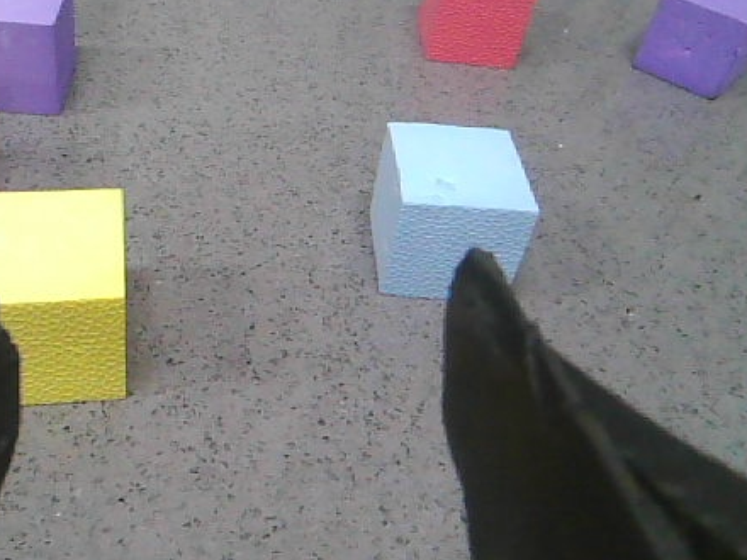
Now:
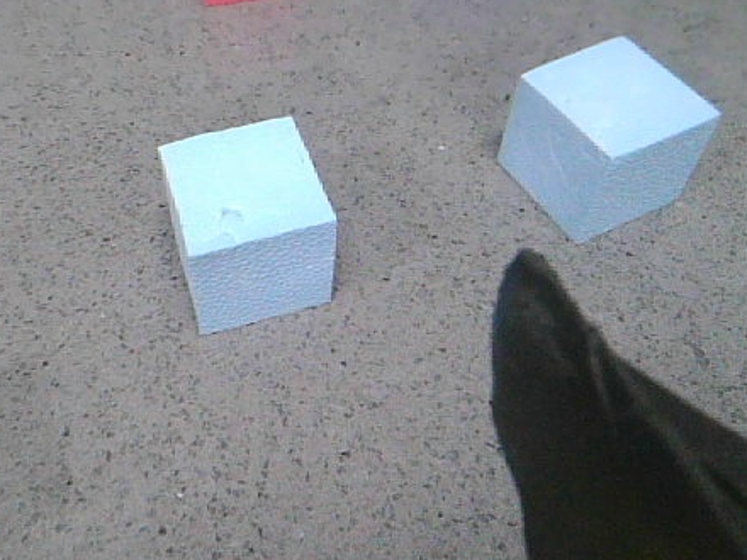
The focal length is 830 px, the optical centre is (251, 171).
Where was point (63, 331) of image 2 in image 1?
[262, 256]
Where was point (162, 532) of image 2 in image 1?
[321, 422]
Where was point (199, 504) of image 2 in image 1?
[357, 413]
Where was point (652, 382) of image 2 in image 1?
on the gripper
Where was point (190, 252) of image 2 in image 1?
[405, 199]
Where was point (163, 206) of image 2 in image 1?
[364, 192]
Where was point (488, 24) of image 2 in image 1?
[687, 135]
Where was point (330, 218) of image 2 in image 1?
[533, 208]
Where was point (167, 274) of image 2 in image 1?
[358, 241]
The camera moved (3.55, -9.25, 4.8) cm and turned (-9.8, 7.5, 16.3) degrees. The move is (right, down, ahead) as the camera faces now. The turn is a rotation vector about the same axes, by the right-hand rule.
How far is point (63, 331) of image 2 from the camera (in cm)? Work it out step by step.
Match in image 1: (262, 256)
Lens distortion: small
Corrected for the turn = (262, 256) rotated by (9.8, -7.5, -16.3) degrees = (158, 124)
Disparity in y = 124 − 331 = -207 px
Pixels from centre = 124 − 171 = -47 px
Depth = (focal length × move down − pixels from centre × move ahead) / disparity = (830 × (-9.25) − (-47) × 4.8) / (-207) = (-7677.5 − (-225.6)) / (-207) = -7451.9 / (-207) = 36.0 cm
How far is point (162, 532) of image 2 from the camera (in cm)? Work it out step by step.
Match in image 1: (321, 422)
Lens distortion: small
Corrected for the turn = (321, 422) rotated by (9.8, -7.5, -16.3) degrees = (258, 261)
Disparity in y = 261 − 532 = -271 px
Pixels from centre = 261 − 171 = 90 px
Depth = (focal length × move down − pixels from centre × move ahead) / disparity = (830 × (-9.25) − 90 × 4.8) / (-271) = (-7677.5 − 432) / (-271) = -8109.5 / (-271) = 29.9 cm
